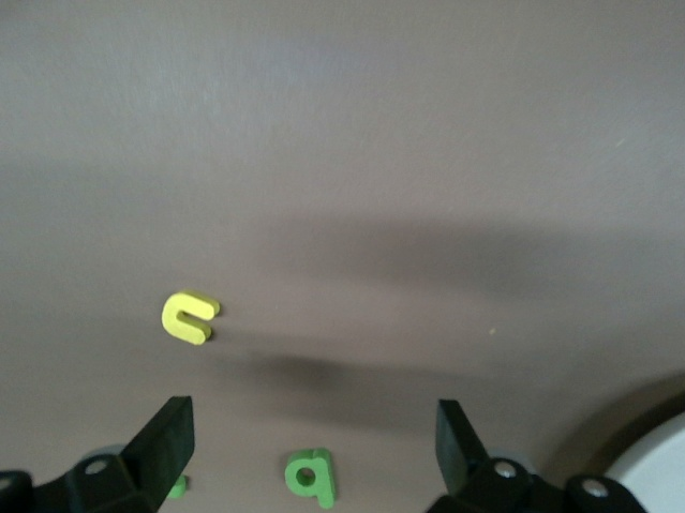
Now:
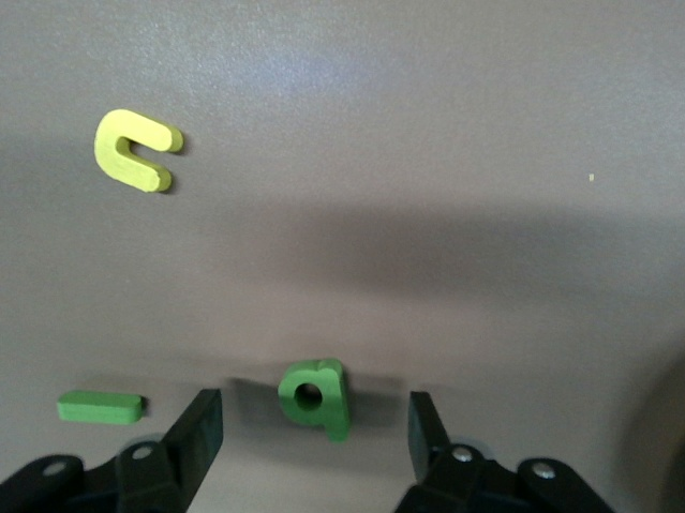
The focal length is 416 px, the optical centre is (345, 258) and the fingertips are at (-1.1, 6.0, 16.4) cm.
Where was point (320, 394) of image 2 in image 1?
[314, 475]
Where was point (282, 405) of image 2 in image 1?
[287, 482]
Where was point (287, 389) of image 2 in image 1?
[291, 472]
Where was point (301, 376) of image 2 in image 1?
[300, 463]
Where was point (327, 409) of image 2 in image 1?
[319, 485]
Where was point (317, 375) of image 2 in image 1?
[312, 462]
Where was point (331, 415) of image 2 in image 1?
[322, 489]
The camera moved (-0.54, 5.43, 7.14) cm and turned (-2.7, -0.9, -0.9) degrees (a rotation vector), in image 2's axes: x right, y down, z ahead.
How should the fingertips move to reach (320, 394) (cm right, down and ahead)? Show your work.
Same point in image 1: (314, 475)
Lens distortion: small
Without the rotation = (314, 475) rotated by (2.7, 0.9, 0.9) degrees = (318, 450)
Parallax in y = 450 - 394 = 56 px
Pixels from centre = 450 - 258 = 192 px
Depth = (focal length * move down - pixels from centre * move ahead) / parallax = (416 * 5.43 - 192 * 7.14) / 56 = (2258.88 - 1370.88) / 56 = 888 / 56 = 15.9 cm
Right of the camera = (x - centre x) * depth / focal length = (320 - 345) * 15.9 / 416 = -1.0 cm
Down from the camera = (y - centre y) * depth / focal length = (394 - 258) * 15.9 / 416 = 5.2 cm
From the fingertips = (right, down, depth) - fingertips = (-1.0, 5.2, 15.9) - (-1.1, 6.0, 16.4) = (0.1, -0.8, -0.5) cm
Between the fingers? yes
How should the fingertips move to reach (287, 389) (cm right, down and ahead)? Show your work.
Same point in image 1: (291, 472)
Lens distortion: small
Without the rotation = (291, 472) rotated by (2.7, 0.9, 0.9) degrees = (296, 447)
Parallax in y = 447 - 389 = 58 px
Pixels from centre = 447 - 258 = 189 px
Depth = (focal length * move down - pixels from centre * move ahead) / parallax = (416 * 5.43 - 189 * 7.14) / 58 = (2258.88 - 1349.46) / 58 = 909.42 / 58 = 15.7 cm
Right of the camera = (x - centre x) * depth / focal length = (287 - 345) * 15.7 / 416 = -2.2 cm
Down from the camera = (y - centre y) * depth / focal length = (389 - 258) * 15.7 / 416 = 4.9 cm
From the fingertips = (right, down, depth) - fingertips = (-2.2, 4.9, 15.7) - (-1.1, 6.0, 16.4) = (-1.1, -1.1, -0.7) cm
Between the fingers? maybe
